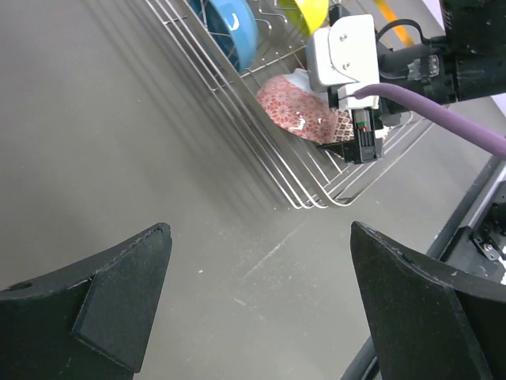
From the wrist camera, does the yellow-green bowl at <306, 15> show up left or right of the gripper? Right.
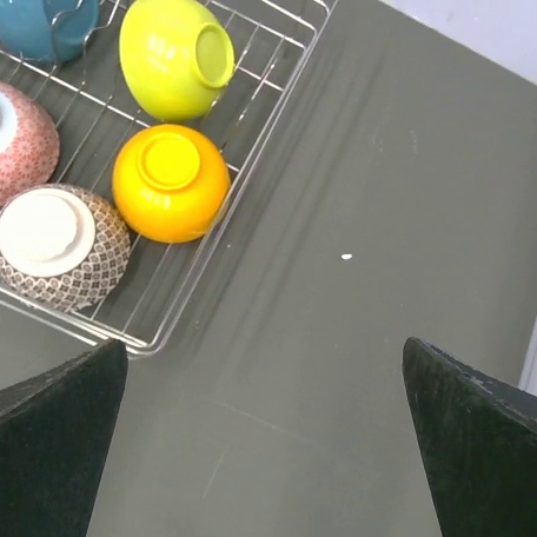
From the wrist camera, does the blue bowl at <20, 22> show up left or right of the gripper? Left.
